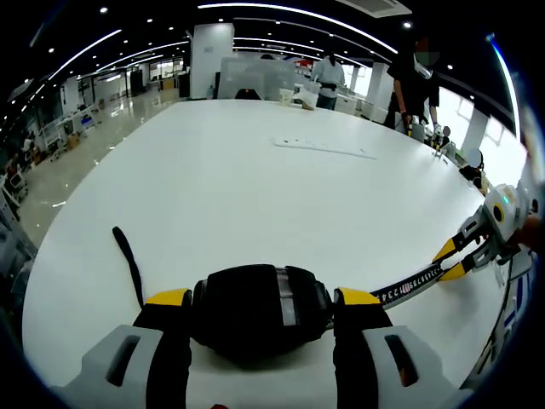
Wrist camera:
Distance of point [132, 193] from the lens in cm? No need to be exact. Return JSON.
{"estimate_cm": 23}
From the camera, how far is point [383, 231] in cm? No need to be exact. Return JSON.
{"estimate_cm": 23}
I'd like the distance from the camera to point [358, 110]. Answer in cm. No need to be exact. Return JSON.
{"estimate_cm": 474}
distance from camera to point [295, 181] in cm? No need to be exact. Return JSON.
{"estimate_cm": 30}
